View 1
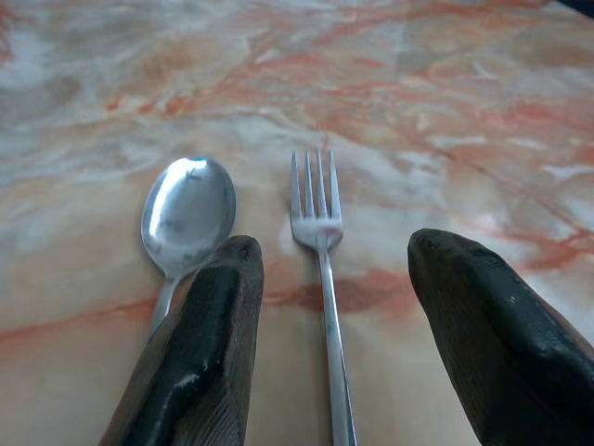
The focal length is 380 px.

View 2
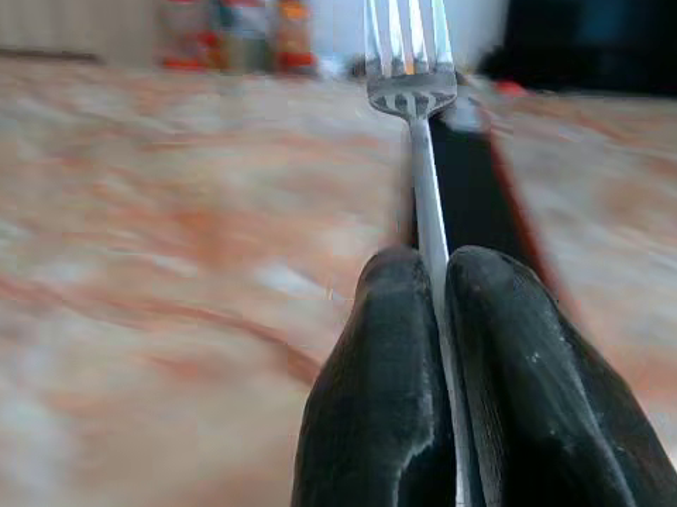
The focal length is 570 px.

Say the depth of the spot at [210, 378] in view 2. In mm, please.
The spot at [210, 378] in view 2 lies at roughly 270mm from the camera.
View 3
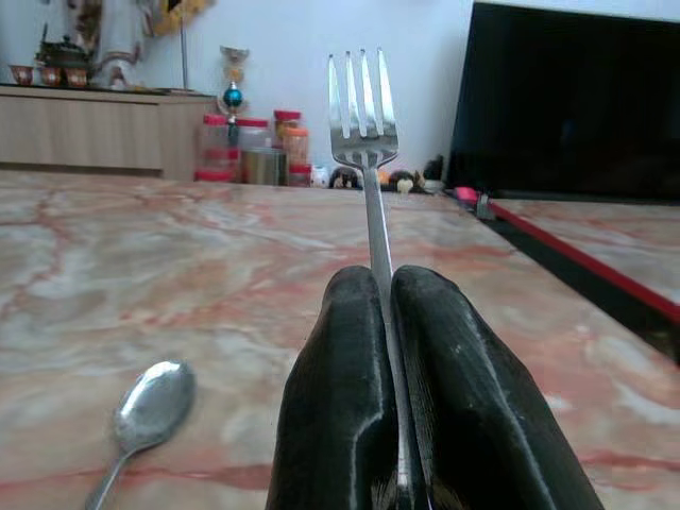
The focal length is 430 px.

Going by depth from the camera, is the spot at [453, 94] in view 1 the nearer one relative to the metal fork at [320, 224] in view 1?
no
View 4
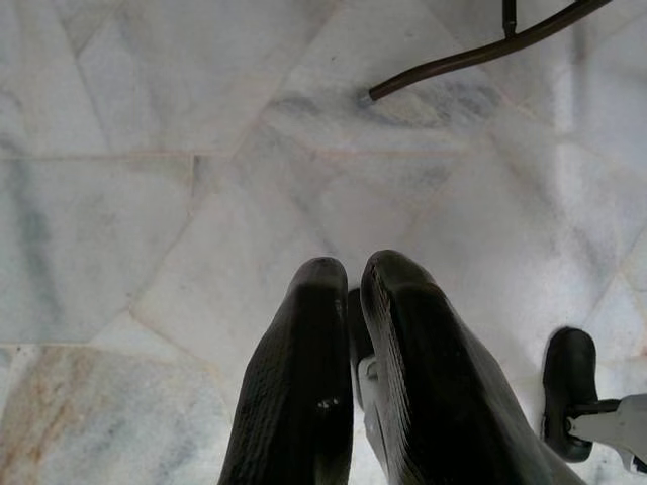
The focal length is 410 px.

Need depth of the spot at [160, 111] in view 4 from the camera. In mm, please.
The spot at [160, 111] in view 4 appears at a camera distance of 717mm.
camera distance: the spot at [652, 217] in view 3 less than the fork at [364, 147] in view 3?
no
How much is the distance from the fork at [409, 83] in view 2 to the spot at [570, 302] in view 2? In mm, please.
Measured point to point, the fork at [409, 83] in view 2 and the spot at [570, 302] in view 2 are 240mm apart.
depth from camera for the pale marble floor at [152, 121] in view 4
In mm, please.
Along the camera's viewing axis, the pale marble floor at [152, 121] in view 4 is 715mm out.
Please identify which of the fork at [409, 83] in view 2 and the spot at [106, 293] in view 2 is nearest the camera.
Of the spot at [106, 293] in view 2 and the fork at [409, 83] in view 2, the one nearer the lens is the fork at [409, 83] in view 2.
